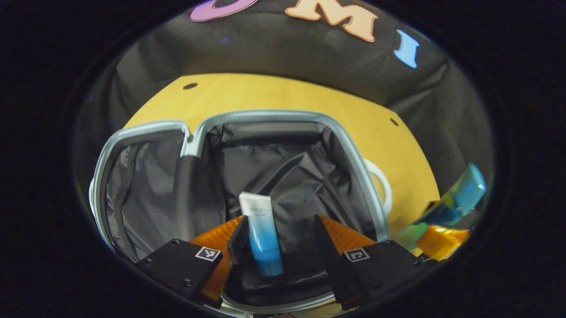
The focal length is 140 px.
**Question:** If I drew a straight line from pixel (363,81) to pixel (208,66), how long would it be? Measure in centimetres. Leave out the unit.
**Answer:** 64.3

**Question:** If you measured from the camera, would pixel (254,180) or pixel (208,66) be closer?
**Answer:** pixel (254,180)

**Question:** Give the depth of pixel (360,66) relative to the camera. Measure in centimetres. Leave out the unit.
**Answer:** 37.5

